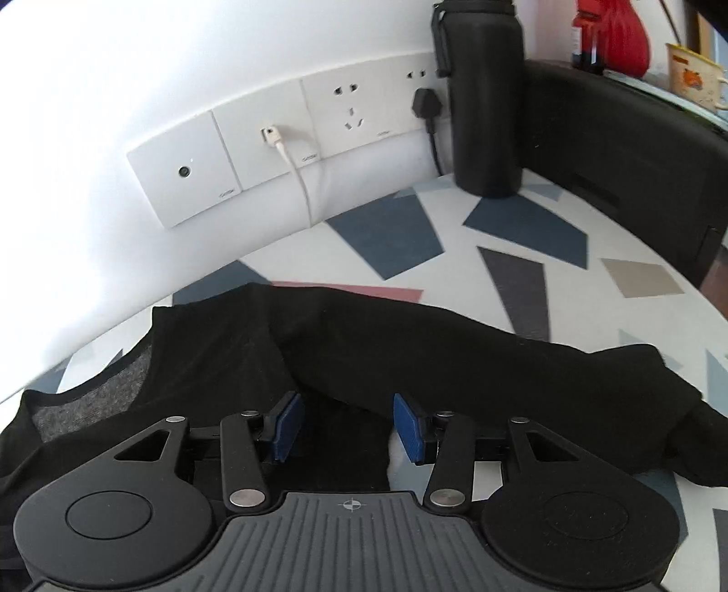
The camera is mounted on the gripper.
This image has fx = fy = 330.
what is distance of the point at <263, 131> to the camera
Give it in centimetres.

I'd say 27.5 cm.

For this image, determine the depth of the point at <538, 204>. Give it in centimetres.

Looks like 31.0 cm.

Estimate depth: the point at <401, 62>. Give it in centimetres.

27.8 cm from the camera.

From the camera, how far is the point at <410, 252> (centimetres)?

Around 29.3 cm.

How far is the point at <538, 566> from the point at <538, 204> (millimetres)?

Looks like 363 mm.

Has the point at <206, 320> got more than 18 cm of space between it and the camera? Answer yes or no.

Yes

